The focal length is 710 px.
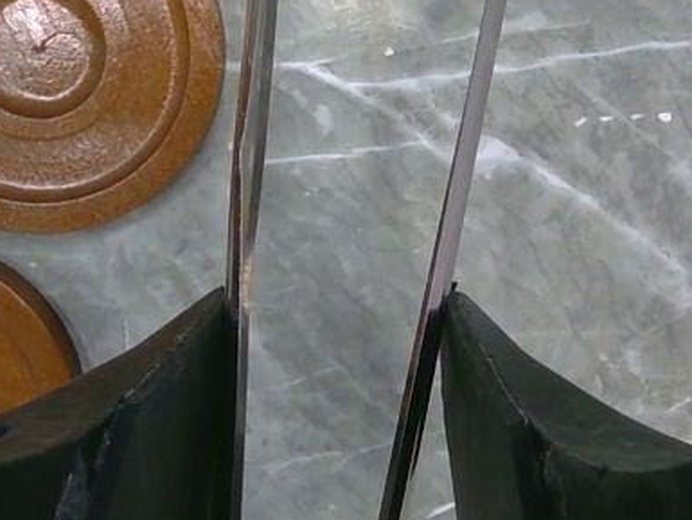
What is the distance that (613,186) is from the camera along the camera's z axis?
0.234 m

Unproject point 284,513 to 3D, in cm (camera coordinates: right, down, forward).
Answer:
(-2.1, 8.9, 25.6)

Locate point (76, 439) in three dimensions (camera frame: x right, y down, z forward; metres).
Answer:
(-0.025, 0.017, 0.068)

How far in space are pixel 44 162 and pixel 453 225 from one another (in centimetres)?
12.8

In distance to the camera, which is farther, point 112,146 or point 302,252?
point 302,252

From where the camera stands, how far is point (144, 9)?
0.656 feet

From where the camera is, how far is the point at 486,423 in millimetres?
78

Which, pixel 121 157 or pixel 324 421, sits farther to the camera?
pixel 324 421

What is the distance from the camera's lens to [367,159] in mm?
226

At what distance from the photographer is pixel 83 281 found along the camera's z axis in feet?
0.752

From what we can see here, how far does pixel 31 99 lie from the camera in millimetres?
206

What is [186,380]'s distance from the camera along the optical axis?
9.9 cm

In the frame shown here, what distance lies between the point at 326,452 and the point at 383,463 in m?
0.021

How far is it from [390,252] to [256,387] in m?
0.064

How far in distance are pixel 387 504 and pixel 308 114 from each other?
5.47 inches

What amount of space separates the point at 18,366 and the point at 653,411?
0.217 m

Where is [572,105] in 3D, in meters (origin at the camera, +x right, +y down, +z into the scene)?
(0.074, -0.050, 0.226)

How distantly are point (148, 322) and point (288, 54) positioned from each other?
9.8 centimetres

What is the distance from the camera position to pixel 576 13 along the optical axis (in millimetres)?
219

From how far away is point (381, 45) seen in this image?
21.7 centimetres

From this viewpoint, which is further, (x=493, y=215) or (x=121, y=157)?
(x=493, y=215)
